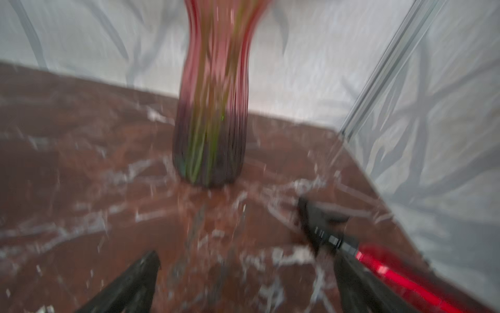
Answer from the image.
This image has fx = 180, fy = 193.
the reddish ribbed vase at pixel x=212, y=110 fingertip range ... 141 millimeters
